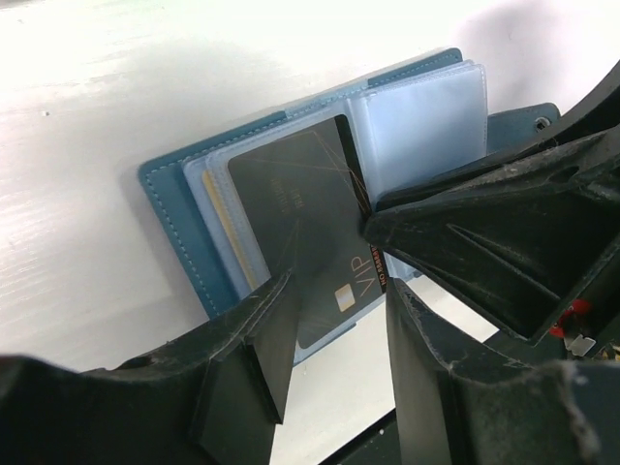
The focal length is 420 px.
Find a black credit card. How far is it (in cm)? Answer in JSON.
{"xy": [297, 176], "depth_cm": 16.4}
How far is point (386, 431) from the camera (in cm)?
24.3
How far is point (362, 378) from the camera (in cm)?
22.4
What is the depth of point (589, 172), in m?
0.132
